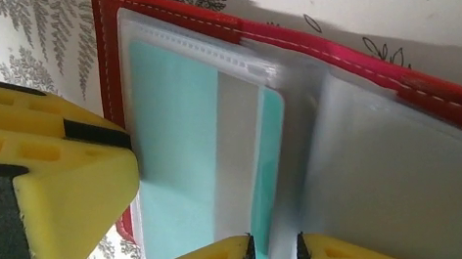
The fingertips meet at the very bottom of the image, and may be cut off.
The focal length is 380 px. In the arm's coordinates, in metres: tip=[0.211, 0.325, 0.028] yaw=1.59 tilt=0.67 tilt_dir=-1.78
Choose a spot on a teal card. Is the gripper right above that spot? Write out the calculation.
Teal card: at (176, 137)
Spot straight below the gripper: (285, 243)
Error right in the picture: about -0.038 m
Error up in the picture: about 0.021 m
Picture right, in the arm's axes = (cos(yaw), sin(yaw)) = (cos(1.59), sin(1.59)) = (-0.019, 1.000)
Picture up, in the arm's axes = (-sin(yaw), cos(yaw)) = (-1.000, -0.019)
Move = error right * picture right + error up * picture up = -0.038 * (-0.019, 1.000) + 0.021 * (-1.000, -0.019) = (-0.020, -0.038) m
Goal = tip + move = (0.211, 0.325) + (-0.020, -0.038) = (0.191, 0.287) m
Distance to move = sqrt((-0.020)^2 + (-0.038)^2) = 0.043 m
Lined up (within 0.02 m)? 0.043 >= 0.02, so no
